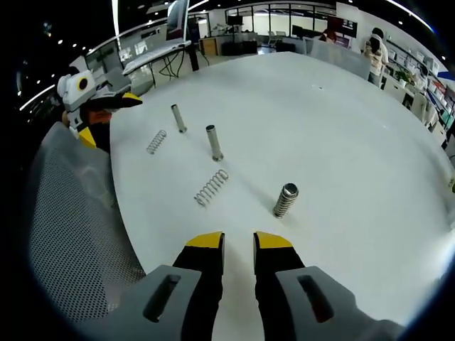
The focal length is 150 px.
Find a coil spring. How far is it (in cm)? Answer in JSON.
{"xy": [209, 191], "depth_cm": 19.2}
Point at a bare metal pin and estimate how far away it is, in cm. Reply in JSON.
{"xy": [217, 155], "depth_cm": 21.5}
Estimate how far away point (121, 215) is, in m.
0.175
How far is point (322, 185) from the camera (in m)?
0.179
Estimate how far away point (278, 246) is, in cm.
7.9
